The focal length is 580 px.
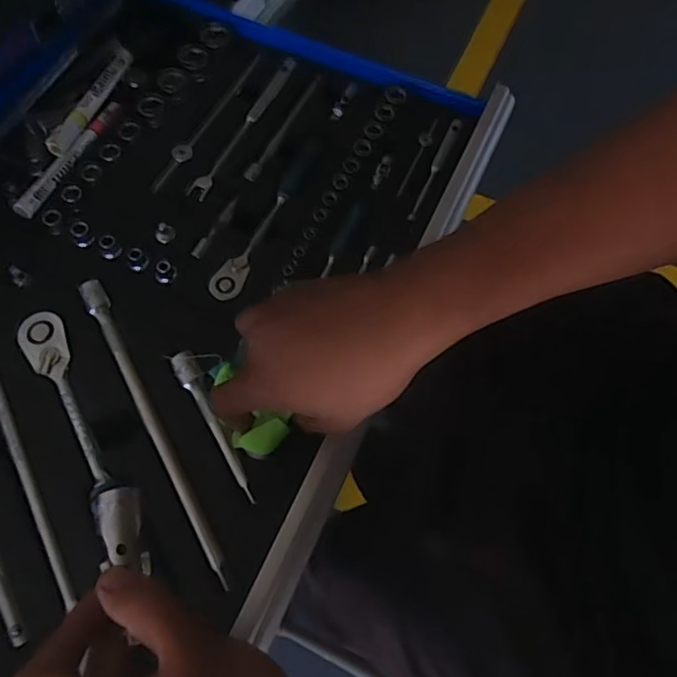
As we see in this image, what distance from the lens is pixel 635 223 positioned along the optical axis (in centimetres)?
28.8

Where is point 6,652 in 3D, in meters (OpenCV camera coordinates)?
(-0.182, 0.172, 0.319)

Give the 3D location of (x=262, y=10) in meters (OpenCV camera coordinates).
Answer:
(-0.253, -1.091, 1.939)

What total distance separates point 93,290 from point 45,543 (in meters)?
0.183

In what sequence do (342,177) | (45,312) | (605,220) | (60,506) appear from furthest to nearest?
(342,177), (45,312), (60,506), (605,220)

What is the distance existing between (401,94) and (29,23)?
321 mm

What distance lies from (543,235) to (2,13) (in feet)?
1.513

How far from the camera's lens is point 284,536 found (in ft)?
1.111

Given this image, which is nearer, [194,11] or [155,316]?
[155,316]

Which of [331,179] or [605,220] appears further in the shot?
[331,179]

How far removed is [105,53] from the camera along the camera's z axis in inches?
21.24

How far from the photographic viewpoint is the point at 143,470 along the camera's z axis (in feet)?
1.245

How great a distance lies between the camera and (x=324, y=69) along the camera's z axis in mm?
559

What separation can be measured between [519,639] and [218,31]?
1.889 feet

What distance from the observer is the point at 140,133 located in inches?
19.90

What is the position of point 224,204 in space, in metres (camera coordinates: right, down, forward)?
(-0.095, -0.112, 0.488)

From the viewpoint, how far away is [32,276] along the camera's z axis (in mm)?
439

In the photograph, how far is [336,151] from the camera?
0.506 m

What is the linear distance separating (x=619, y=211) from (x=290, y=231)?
253 millimetres

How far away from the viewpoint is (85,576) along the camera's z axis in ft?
1.120

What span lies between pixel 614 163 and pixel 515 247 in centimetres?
6.0

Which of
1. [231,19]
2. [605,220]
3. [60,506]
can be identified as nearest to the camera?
[605,220]

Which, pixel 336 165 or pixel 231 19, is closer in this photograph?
pixel 336 165
